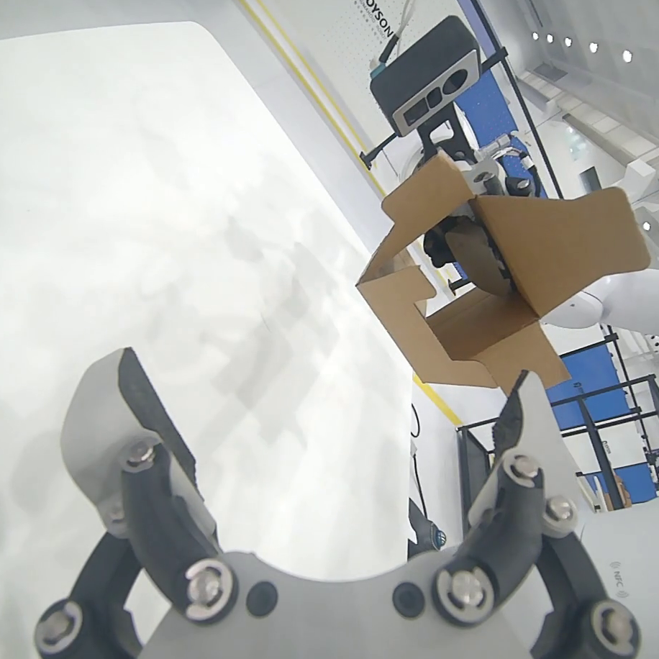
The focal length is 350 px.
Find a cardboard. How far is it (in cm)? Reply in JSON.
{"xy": [557, 247], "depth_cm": 15.5}
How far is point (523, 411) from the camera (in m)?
0.100
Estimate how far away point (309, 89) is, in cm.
239.2
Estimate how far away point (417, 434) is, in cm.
185.4
